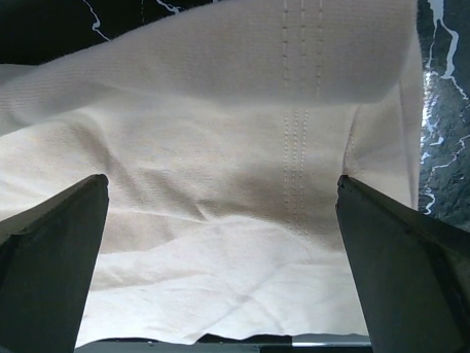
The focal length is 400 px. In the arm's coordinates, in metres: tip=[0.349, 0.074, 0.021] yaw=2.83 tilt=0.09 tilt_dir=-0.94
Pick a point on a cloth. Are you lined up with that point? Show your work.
Cloth: pixel (223, 117)
Going straight down, the gripper lands at: (220, 170)
Offset right in the image ≈ 0.002 m
Offset up in the image ≈ 0.029 m
Image right, in the arm's axes = (cos(yaw), sin(yaw)) = (cos(2.83), sin(2.83)) = (-0.952, 0.307)
Image up, in the arm's axes = (-sin(yaw), cos(yaw)) = (-0.307, -0.952)
Move = offset right × image right + offset up × image up = 0.002 × (-0.952, 0.307) + 0.029 × (-0.307, -0.952) = (-0.011, -0.027) m
New position = tip + move = (0.349, 0.074) + (-0.011, -0.027) = (0.338, 0.047) m
Distance to move = √((-0.011)² + (-0.027)²) = 0.029 m
Lined up (within 0.02 m)? 0.029 ≥ 0.02, so no
